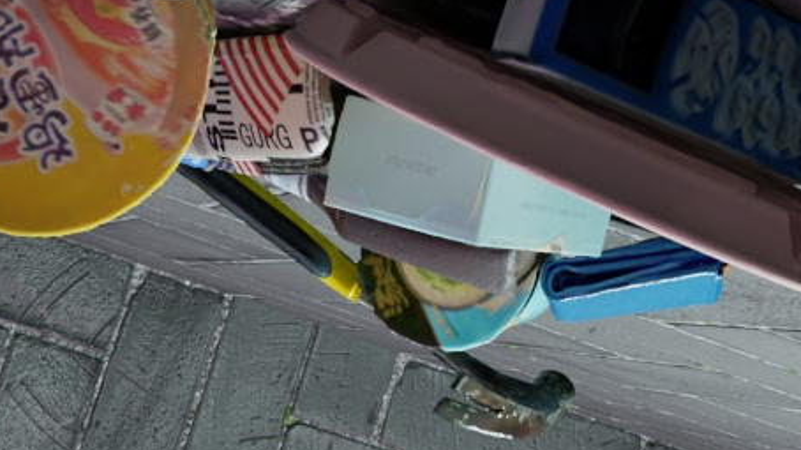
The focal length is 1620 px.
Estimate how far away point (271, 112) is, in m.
0.775
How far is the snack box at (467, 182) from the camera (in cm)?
74.4
